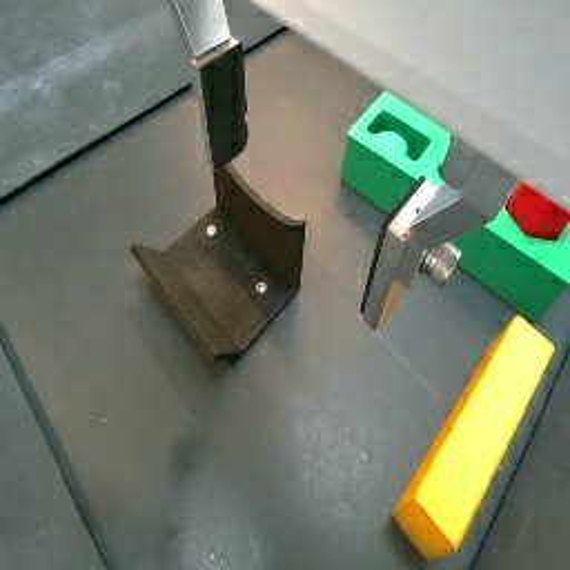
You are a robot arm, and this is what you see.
<question>What distance is the spot at (486, 421) from the camera at? [centimeters]</question>
<answer>approximately 24.0 centimeters</answer>
<question>Is distance camera to the spot at (41, 121) smaller than 20 centimeters?</question>
<answer>nope</answer>
<question>Find out if the spot at (43, 303) is farther than 20 centimeters from the camera</question>
<answer>yep</answer>
<question>Of the spot at (295, 346) and the spot at (513, 375), which lies nearer to the camera?</question>
<answer>the spot at (513, 375)</answer>
